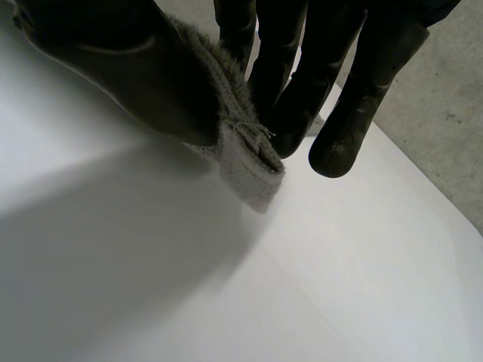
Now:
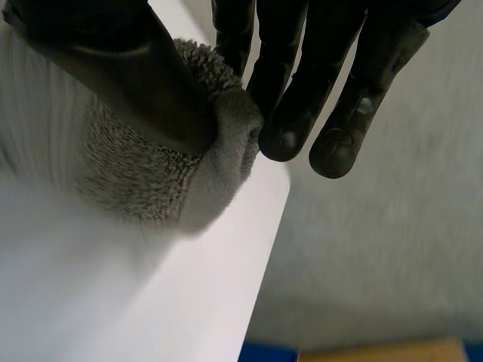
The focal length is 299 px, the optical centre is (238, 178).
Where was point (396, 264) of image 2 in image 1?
out of view
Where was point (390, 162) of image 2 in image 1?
out of view
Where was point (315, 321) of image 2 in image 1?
out of view
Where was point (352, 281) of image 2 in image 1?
out of view
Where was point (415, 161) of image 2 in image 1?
out of view
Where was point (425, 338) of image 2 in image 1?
out of view
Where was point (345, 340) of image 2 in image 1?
out of view
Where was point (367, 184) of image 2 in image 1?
out of view
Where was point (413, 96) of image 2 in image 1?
out of view
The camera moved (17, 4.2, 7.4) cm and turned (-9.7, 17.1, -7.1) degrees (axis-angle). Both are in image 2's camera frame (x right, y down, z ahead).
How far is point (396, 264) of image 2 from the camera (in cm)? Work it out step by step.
Same point in image 1: out of view, so can't triangulate
Estimated depth ≈ 67.5 cm
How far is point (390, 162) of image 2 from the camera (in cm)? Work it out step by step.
Same point in image 1: out of view, so can't triangulate
Estimated depth ≈ 58.4 cm
